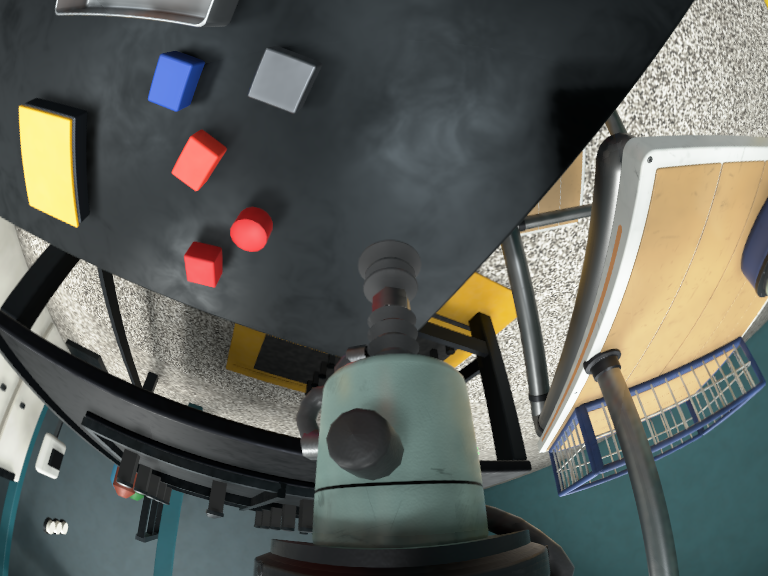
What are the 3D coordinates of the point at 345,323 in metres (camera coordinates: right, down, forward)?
(-0.058, 0.053, 0.468)

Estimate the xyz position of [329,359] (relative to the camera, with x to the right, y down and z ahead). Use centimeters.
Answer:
(-32.6, 42.8, 184.1)

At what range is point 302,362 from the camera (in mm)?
2004

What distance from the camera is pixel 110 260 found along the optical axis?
366mm

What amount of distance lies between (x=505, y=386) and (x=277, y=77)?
1.485 meters

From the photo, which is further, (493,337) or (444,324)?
(444,324)

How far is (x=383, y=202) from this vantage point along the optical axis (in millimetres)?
329

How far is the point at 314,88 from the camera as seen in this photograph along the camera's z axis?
0.242 m

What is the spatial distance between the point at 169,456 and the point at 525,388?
8.439 ft

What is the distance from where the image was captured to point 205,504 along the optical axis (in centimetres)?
429.0

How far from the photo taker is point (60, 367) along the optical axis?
50.1cm

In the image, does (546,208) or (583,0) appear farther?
(546,208)

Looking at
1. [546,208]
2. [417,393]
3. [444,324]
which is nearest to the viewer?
[417,393]

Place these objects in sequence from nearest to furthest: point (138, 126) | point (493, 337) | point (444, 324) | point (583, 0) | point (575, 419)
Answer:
1. point (583, 0)
2. point (138, 126)
3. point (575, 419)
4. point (493, 337)
5. point (444, 324)

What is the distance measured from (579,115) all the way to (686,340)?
35.3cm

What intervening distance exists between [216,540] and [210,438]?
5.920 metres

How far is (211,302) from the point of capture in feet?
1.423

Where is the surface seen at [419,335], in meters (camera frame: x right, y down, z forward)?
(0.155, 0.207, 1.362)

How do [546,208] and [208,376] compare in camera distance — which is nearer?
[546,208]

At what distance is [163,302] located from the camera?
5.357 ft

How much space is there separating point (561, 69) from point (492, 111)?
0.087m

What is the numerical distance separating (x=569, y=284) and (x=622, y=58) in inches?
63.67

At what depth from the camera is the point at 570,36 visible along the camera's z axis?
0.632ft
